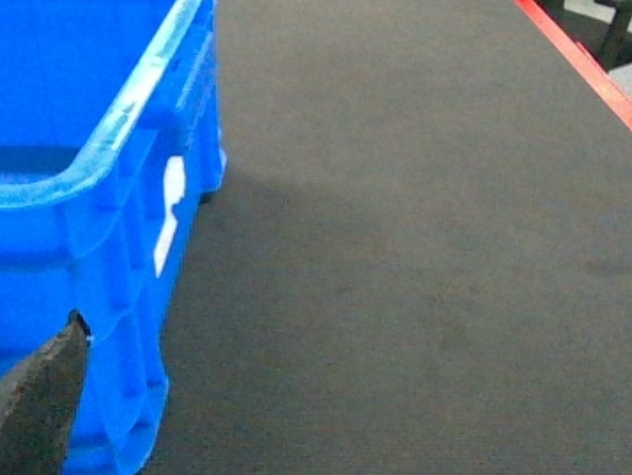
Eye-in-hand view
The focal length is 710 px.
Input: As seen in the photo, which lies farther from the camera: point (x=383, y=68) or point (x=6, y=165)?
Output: point (x=383, y=68)
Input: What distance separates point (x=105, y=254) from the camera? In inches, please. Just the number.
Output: 10.6
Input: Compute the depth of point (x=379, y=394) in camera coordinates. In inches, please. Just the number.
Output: 15.0
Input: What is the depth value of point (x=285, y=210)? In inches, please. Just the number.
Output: 20.8
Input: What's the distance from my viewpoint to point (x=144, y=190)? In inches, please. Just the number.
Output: 12.8
